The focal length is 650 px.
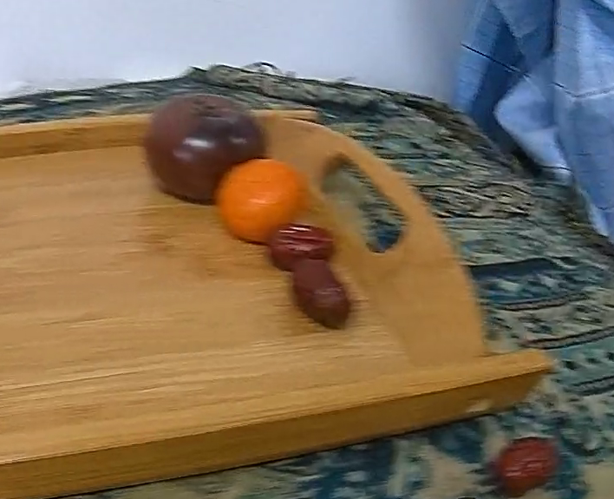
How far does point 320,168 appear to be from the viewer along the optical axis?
35.2 centimetres

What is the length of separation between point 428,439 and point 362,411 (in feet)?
0.124

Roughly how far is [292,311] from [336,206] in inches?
3.50

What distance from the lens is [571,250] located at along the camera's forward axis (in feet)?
1.275

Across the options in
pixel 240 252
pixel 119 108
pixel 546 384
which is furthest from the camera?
pixel 119 108

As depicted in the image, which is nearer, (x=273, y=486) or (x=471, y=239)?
(x=273, y=486)

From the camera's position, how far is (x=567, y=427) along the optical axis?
9.55 inches

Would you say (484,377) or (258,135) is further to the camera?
(258,135)

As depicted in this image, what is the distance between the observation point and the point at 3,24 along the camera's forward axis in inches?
21.03

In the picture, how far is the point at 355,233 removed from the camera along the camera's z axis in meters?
0.312

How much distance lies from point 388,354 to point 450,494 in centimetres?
6.3

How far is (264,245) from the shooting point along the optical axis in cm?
29.8

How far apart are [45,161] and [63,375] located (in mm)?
179

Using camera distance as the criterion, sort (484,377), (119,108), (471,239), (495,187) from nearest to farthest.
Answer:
(484,377)
(471,239)
(495,187)
(119,108)

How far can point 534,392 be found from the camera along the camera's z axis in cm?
25.7

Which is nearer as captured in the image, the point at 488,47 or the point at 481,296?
the point at 481,296

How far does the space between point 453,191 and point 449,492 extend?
0.249 metres

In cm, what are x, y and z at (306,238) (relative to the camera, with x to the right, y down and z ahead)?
(0.0, -0.5, 27.8)

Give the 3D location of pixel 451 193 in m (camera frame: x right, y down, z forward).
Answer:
(0.093, -0.037, 0.413)

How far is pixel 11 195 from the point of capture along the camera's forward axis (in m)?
0.315

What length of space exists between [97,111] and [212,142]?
195 mm

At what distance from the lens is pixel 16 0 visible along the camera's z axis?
1.732ft

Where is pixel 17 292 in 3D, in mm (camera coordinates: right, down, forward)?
(-119, 15, 249)
